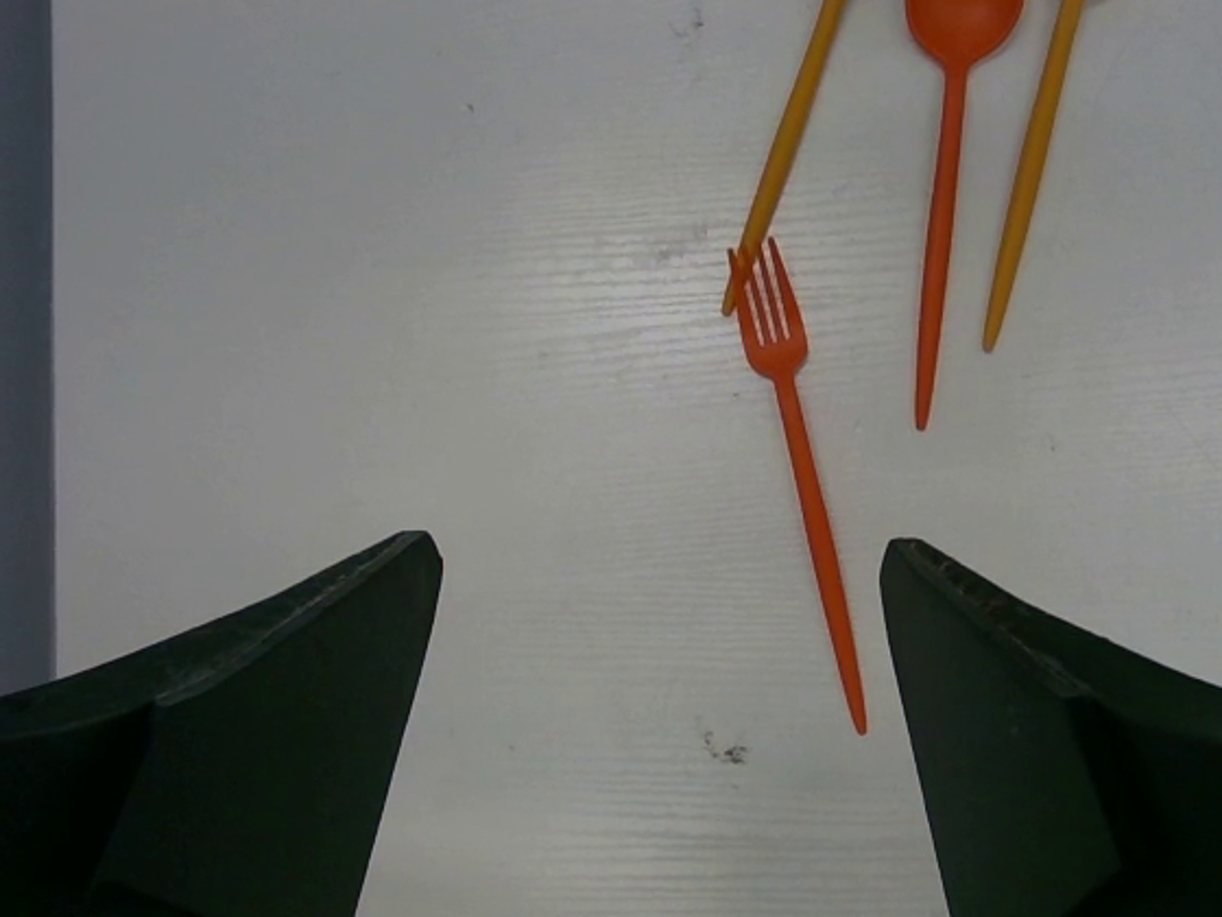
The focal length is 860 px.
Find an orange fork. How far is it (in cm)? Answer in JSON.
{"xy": [1044, 116], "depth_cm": 29.6}
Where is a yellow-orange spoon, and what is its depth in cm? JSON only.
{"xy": [812, 73], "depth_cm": 31.1}
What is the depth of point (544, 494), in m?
0.322
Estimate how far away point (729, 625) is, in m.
0.308
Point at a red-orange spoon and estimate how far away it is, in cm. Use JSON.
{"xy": [956, 51], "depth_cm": 30.0}
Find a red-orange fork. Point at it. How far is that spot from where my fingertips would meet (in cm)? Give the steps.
Where the fingertips would meet: pixel (656, 555), depth: about 14.9 cm
Red-orange fork: pixel (806, 485), depth: about 30.2 cm
Ahead = object depth - fingertip depth = 30.2 - 14.9 = 15.3 cm
Right of the fingertips: about 4.7 cm
Down from the fingertips: about -0.7 cm
Total distance = sqrt(ahead^2 + right^2 + down^2) = sqrt(15.3^2 + 4.7^2 + (-0.7)^2) = 16.0 cm
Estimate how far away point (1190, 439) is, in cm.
28.7
